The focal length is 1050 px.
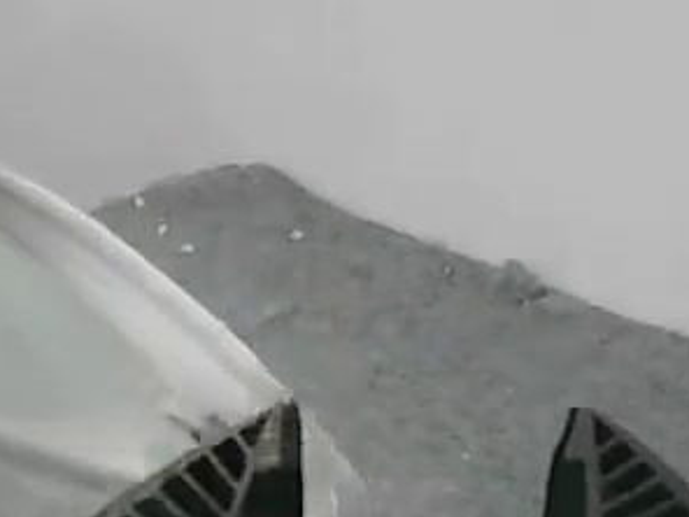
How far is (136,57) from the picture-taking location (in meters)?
0.886

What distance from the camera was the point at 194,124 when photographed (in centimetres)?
85.4

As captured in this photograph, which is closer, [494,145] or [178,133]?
[494,145]

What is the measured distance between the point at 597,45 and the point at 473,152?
11.5cm

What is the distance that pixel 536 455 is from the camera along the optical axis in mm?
474

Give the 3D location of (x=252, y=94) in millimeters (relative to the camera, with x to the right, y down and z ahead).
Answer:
(-69, -123, 784)

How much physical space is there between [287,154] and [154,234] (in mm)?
125

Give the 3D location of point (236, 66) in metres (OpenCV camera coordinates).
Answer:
(-0.081, -0.145, 0.788)

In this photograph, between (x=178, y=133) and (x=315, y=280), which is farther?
(x=178, y=133)

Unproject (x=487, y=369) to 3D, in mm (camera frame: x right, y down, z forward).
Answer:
(74, 57, 539)

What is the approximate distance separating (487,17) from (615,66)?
90 millimetres

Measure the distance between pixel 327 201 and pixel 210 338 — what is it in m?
0.529

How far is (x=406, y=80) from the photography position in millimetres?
662

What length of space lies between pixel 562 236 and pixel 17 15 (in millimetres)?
638

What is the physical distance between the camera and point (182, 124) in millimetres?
866

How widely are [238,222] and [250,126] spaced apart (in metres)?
0.111

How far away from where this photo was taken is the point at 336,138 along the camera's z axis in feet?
2.390

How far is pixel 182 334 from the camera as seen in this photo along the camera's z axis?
0.219 metres

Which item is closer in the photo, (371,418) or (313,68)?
(371,418)

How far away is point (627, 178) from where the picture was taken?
560 millimetres

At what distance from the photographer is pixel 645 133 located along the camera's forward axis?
0.543 m
